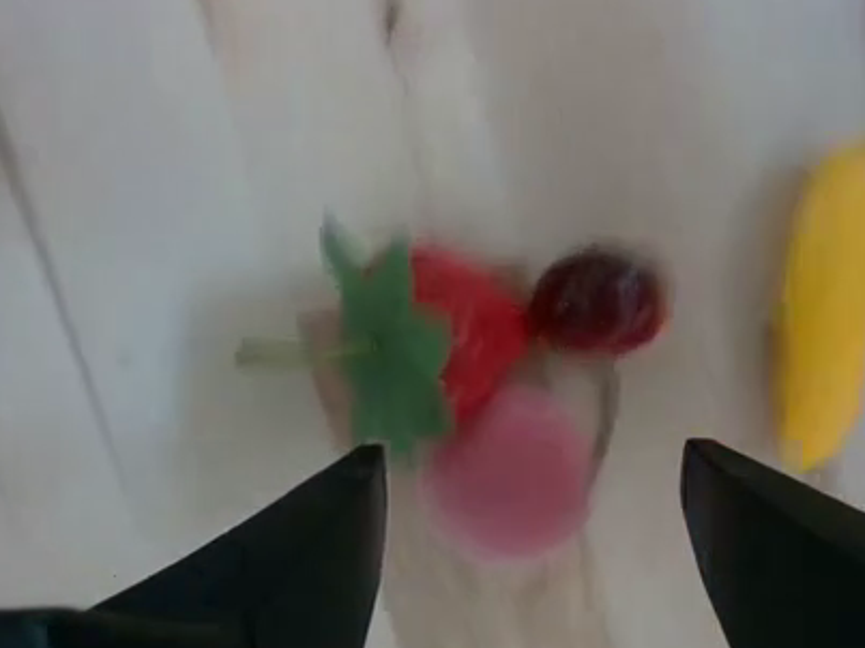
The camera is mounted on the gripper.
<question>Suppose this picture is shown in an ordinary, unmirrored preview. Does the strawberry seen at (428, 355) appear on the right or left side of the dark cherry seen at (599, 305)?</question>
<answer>left</answer>
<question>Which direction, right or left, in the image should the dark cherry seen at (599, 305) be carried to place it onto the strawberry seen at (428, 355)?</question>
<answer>left</answer>
